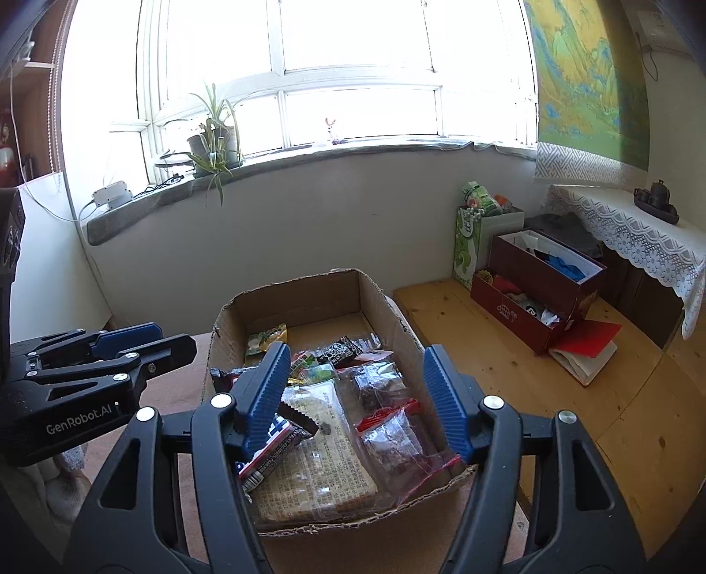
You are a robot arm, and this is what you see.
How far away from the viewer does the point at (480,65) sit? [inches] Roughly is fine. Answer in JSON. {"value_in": 47}
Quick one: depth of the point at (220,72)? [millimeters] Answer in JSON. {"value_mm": 969}
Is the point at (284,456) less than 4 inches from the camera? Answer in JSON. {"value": false}
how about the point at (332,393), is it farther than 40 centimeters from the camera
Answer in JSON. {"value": false}
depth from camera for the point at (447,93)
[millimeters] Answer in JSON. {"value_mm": 1270}
